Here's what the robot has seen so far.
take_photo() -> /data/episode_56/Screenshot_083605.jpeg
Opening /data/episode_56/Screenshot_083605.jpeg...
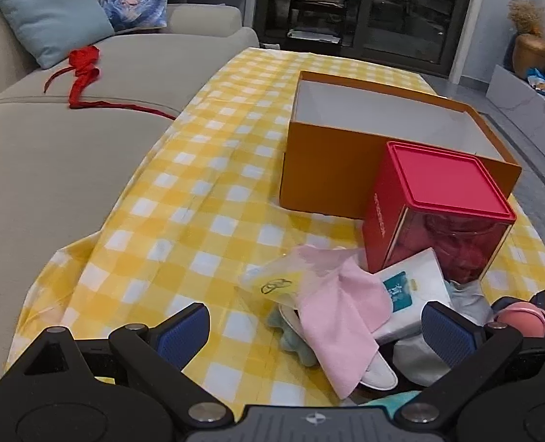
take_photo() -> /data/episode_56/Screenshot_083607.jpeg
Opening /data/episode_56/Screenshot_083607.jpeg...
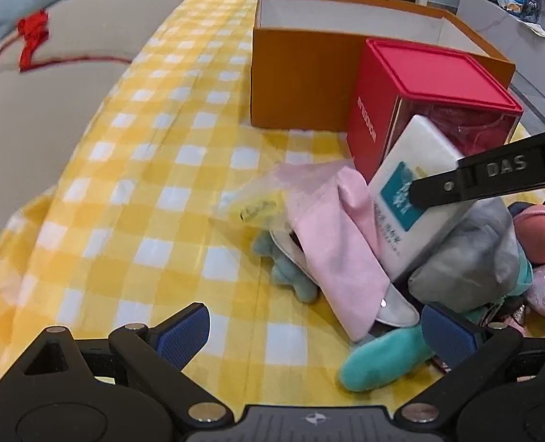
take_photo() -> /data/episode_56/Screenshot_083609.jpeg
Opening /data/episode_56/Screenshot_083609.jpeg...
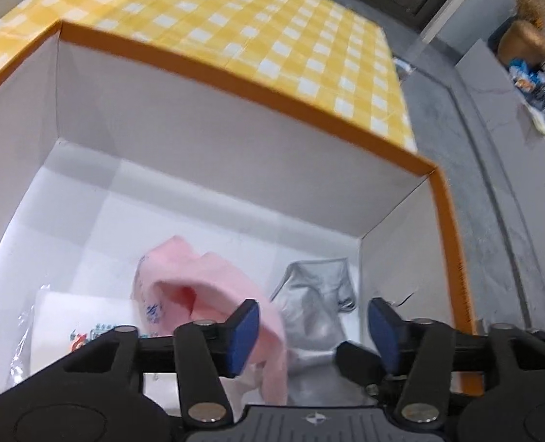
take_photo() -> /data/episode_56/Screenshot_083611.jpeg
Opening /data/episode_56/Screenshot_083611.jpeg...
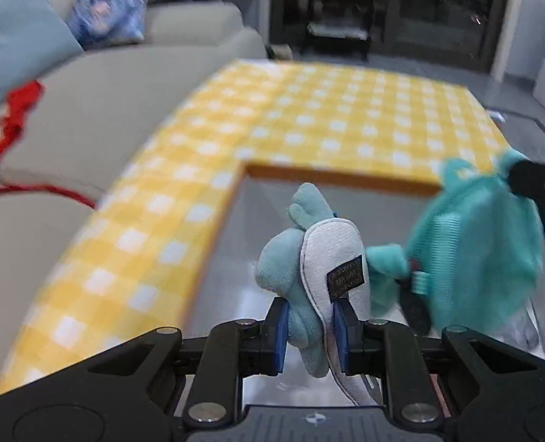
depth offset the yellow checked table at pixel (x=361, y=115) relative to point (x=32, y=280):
0.257m
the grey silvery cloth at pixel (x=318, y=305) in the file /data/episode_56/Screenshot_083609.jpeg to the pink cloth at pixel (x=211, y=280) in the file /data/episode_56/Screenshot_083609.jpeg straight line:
0.098m
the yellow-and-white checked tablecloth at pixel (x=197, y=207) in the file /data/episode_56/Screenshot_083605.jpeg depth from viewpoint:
0.440m
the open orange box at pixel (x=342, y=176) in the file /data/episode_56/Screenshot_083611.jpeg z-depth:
0.266m
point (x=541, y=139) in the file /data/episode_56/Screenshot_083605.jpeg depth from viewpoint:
1.713m
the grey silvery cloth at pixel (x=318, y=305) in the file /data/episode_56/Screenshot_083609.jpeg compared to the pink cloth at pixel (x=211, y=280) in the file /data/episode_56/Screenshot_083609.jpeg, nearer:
the pink cloth
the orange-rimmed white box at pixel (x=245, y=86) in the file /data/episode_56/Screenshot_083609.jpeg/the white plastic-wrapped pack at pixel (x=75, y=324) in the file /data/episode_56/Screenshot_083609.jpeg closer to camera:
the white plastic-wrapped pack
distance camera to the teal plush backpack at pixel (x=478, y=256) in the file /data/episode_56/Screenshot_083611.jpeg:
0.161m
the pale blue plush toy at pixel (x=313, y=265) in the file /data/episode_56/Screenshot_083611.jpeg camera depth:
0.121m
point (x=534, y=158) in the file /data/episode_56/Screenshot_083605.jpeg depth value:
1.638m
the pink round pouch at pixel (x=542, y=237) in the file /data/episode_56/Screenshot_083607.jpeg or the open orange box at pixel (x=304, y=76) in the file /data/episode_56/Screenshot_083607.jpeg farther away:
the open orange box
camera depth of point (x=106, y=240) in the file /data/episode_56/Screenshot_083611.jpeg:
0.369m
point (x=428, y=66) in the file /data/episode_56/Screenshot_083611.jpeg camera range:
2.172m
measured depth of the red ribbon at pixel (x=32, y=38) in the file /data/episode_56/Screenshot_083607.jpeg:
0.619m
